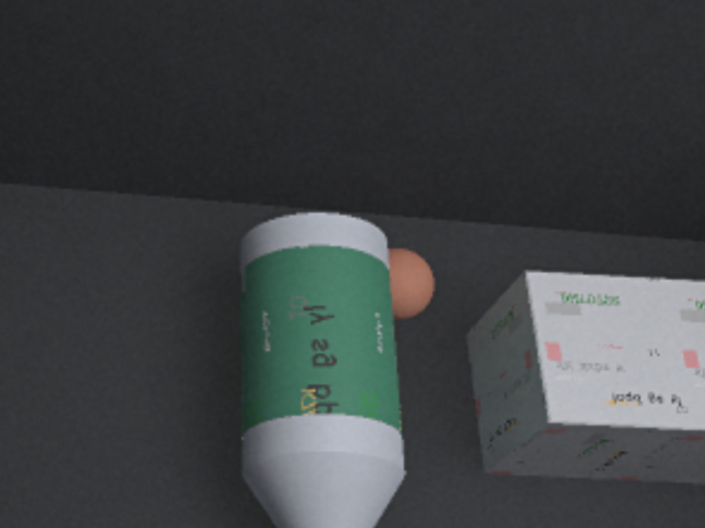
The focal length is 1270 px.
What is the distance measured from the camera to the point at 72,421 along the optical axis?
538mm

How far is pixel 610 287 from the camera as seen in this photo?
0.556 metres

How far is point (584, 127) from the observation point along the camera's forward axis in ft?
1.851

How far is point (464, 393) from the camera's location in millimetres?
595

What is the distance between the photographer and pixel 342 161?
1.894ft
